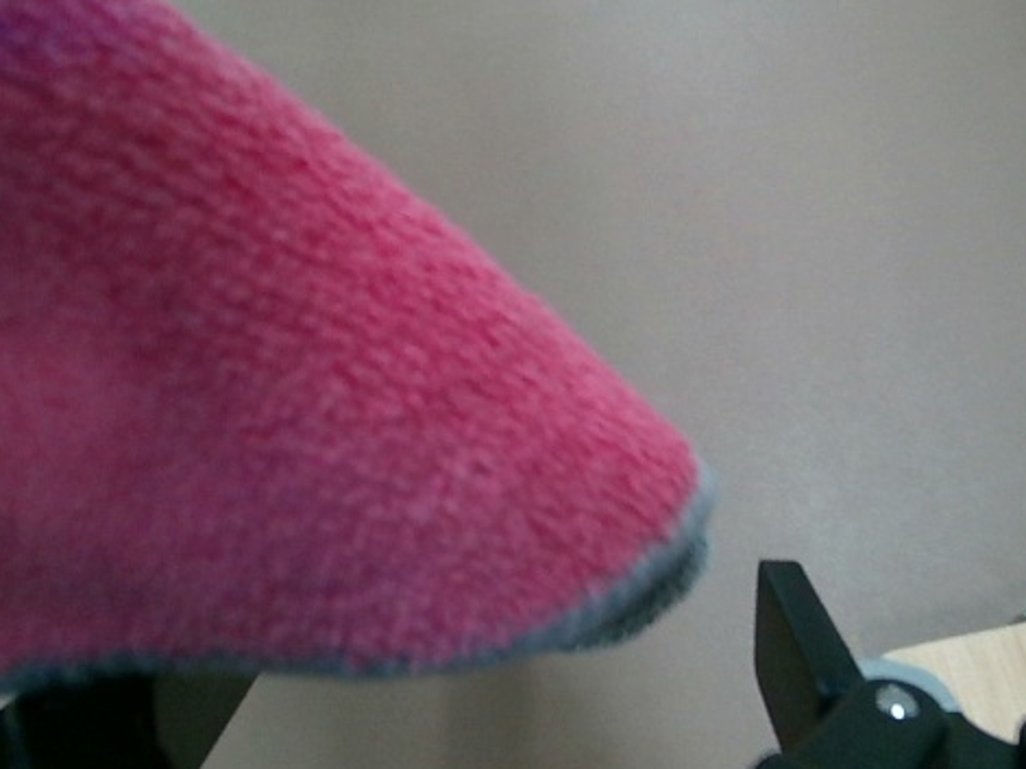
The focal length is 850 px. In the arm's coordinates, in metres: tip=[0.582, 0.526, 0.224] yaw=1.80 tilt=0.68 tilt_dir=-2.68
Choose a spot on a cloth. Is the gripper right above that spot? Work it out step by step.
Cloth: pixel (197, 384)
Going straight down, the gripper lands at: (516, 584)
Error right in the image ≈ -0.019 m
Error up in the image ≈ 0.007 m
Image right, in the arm's axes = (cos(yaw), sin(yaw)) = (cos(1.80), sin(1.80)) = (-0.227, 0.974)
Image up, in the arm's axes = (-sin(yaw), cos(yaw)) = (-0.974, -0.227)
Move = error right × image right + error up × image up = -0.019 × (-0.227, 0.974) + 0.007 × (-0.974, -0.227) = (-0.003, -0.020) m
Goal = tip + move = (0.582, 0.526) + (-0.003, -0.020) = (0.579, 0.506) m
Distance to move = √((-0.003)² + (-0.020)²) = 0.02022 m
Lined up (within 0.02 m)? 0.02022 ≥ 0.02, so no
